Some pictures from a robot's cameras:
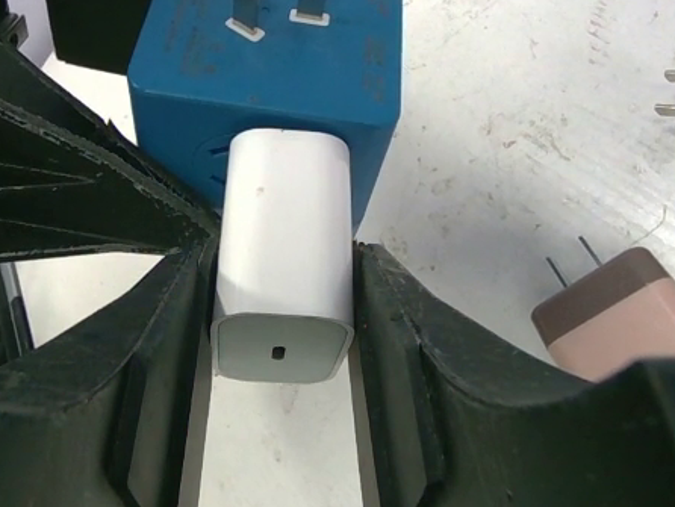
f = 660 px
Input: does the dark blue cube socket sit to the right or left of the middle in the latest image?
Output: left
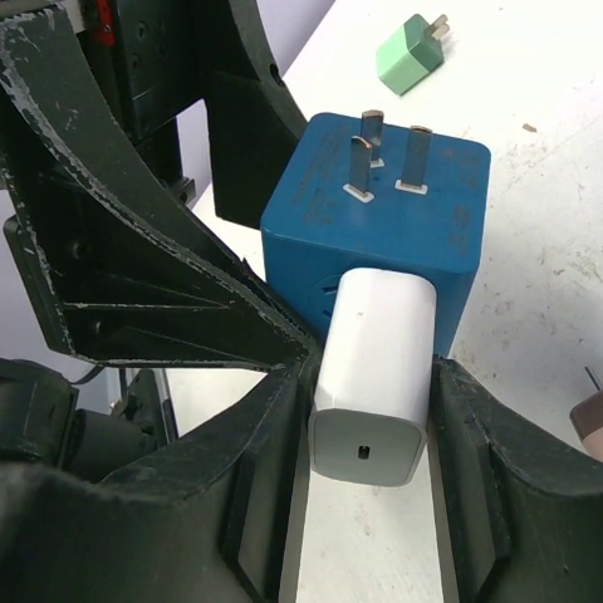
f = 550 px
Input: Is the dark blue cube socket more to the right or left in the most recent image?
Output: right
